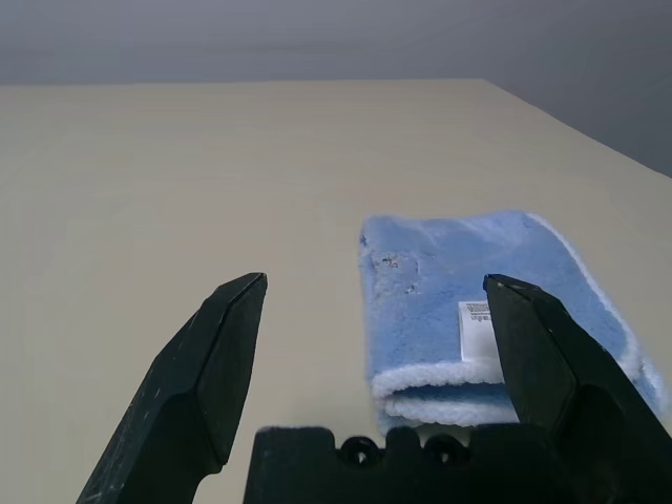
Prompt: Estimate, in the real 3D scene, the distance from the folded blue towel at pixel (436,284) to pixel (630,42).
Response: 102.7 cm

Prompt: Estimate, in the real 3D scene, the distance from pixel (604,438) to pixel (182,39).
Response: 94.8 cm

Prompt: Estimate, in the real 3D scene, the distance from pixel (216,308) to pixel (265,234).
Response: 23.3 cm

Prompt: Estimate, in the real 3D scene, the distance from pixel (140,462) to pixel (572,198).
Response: 41.3 cm

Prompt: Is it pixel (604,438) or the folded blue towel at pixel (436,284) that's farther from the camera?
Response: The folded blue towel at pixel (436,284)

